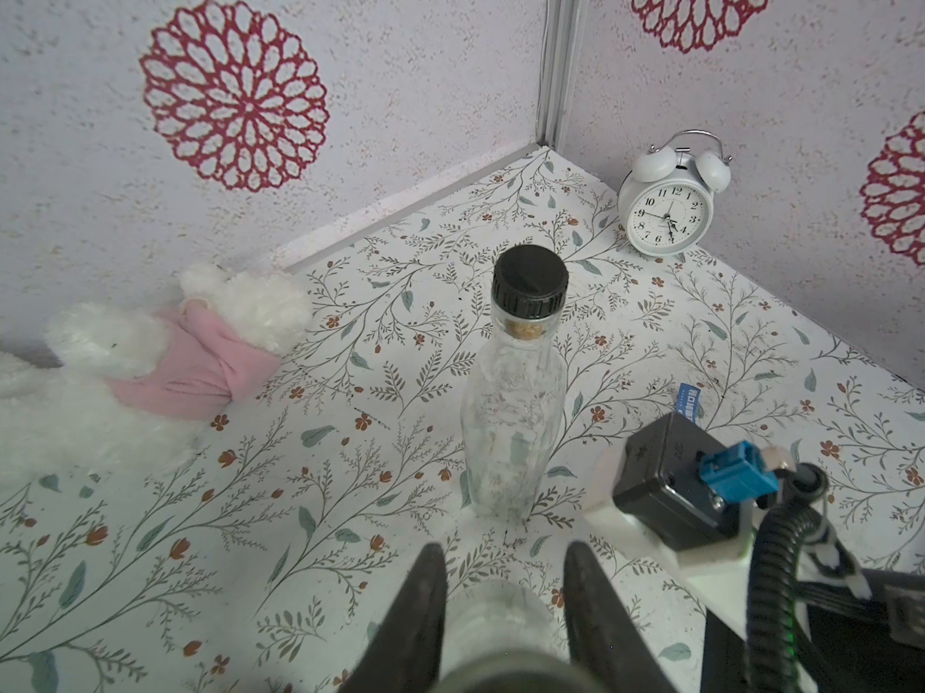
[request] Camera-to-bottle located at [513, 402] range?
[reply] Approximately 19.4 centimetres
[request] Distance between end-effector fingertips and the blue label located at [690, 393]?
[reply] Approximately 37.6 centimetres
[request] How far do the fingertips need to slide left or right to match up with the plush toy located at [151, 373]?
[reply] Left 26.6 centimetres
[request] Along the gripper's pointing direction, would the plush toy located at [151, 373] lie beyond a 30 centimetres advance? (yes/no)
[reply] No
